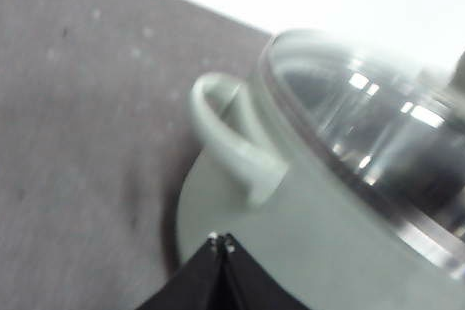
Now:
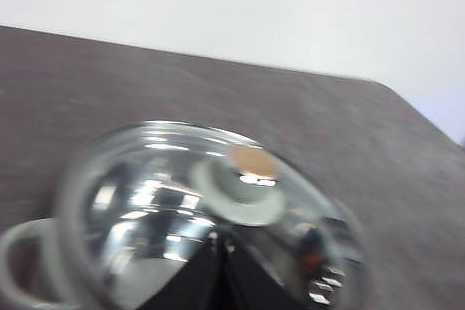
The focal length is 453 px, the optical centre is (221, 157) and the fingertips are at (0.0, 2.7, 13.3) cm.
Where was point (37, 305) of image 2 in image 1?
[242, 149]
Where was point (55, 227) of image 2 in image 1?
[247, 87]
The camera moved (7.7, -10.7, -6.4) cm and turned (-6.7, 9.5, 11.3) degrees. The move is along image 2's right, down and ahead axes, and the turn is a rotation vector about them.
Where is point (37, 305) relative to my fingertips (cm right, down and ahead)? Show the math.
Same point in image 1: (242, 149)
Lens distortion: small
Corrected for the turn = (242, 149) rotated by (6.7, -9.5, -11.3) degrees = (160, 99)
Parallax in y = 99 - 305 = -206 px
Pixels from centre = 99 - 157 = -58 px
Depth = (focal length × move down - pixels from centre × move ahead) / parallax = (453 × (-10.7) - (-58) × (-6.4)) / (-206) = (-4847.1 - 371.2) / (-206) = -5218.3 / (-206) = 25.3 cm
Right of the camera = (x - centre x) × depth / focal length = (37 - 221) × 25.3 / 453 = -10.3 cm
Down from the camera = (y - centre y) × depth / focal length = (305 - 157) × 25.3 / 453 = 8.3 cm
From the fingertips = (right, down, depth) - fingertips = (-10.3, 8.3, 25.3) - (0.0, 2.7, 13.3) = (-10.3, 5.6, 12.0) cm
Between the fingers? no
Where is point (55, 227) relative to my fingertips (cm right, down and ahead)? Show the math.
Same point in image 1: (247, 87)
Lens distortion: small
Corrected for the turn = (247, 87) rotated by (6.7, -9.5, -11.3) degrees = (152, 35)
Parallax in y = 35 - 227 = -192 px
Pixels from centre = 35 - 157 = -122 px
Depth = (focal length × move down - pixels from centre × move ahead) / parallax = (453 × (-10.7) - (-122) × (-6.4)) / (-192) = (-4847.1 - 780.8) / (-192) = -5627.9 / (-192) = 29.3 cm
Right of the camera = (x - centre x) × depth / focal length = (55 - 221) × 29.3 / 453 = -10.7 cm
Down from the camera = (y - centre y) × depth / focal length = (227 - 157) × 29.3 / 453 = 4.5 cm
From the fingertips = (right, down, depth) - fingertips = (-10.7, 4.5, 29.3) - (0.0, 2.7, 13.3) = (-10.7, 1.8, 16.0) cm
Between the fingers? no
